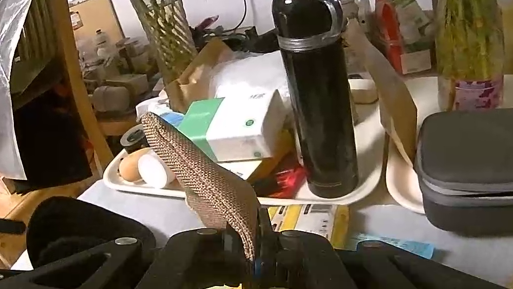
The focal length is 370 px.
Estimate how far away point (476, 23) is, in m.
0.414
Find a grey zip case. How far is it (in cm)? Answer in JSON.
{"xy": [509, 165], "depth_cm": 28.1}
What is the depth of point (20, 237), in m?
0.660
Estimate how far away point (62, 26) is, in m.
0.767
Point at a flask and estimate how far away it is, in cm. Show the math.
Position in the image: (319, 101)
Edges: (290, 96), (348, 85)
Size in the image = sqrt((348 - 290)^2 + (96 - 85)^2) = 59 px
Physical size ≈ 6.3 cm
Distance = focal length * physical size / size in the image = 370 * 6.3 / 59 = 39.5 cm
